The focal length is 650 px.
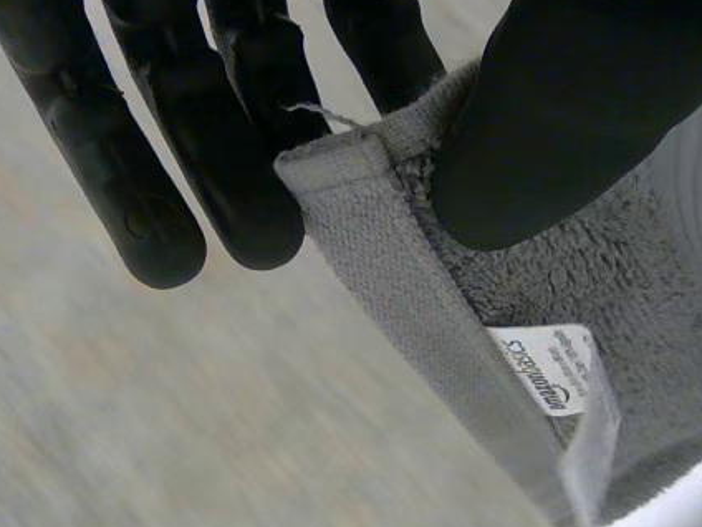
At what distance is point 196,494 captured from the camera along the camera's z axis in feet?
1.84

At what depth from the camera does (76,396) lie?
574mm

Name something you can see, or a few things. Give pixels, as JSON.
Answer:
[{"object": "label", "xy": [552, 372]}]

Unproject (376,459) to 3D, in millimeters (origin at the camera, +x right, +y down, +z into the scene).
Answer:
(22, 173, 568)

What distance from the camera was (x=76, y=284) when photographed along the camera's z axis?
1.932ft

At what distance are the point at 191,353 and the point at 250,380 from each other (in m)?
0.06

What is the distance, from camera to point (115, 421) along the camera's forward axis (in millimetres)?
571

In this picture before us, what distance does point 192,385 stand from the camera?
57.6cm

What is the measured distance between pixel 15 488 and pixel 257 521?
216 mm

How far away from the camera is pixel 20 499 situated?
1.836 feet

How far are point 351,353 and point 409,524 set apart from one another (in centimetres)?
15.6

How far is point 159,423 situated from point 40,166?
266 mm

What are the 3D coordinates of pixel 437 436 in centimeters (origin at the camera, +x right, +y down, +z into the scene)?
(7.6, 15.3, 57.2)

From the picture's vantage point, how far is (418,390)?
1.897 ft

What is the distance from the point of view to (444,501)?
0.56 meters
